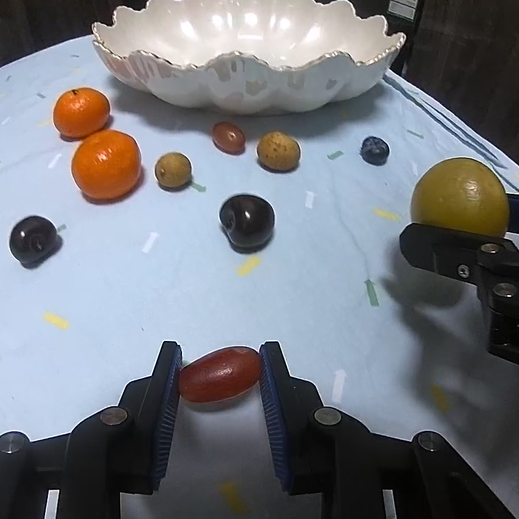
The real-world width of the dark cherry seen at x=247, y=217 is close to 2.7 centimetres.
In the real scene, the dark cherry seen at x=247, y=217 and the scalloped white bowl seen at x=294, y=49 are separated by 28.5 centimetres, point to point.
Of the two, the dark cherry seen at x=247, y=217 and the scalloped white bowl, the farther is the scalloped white bowl.
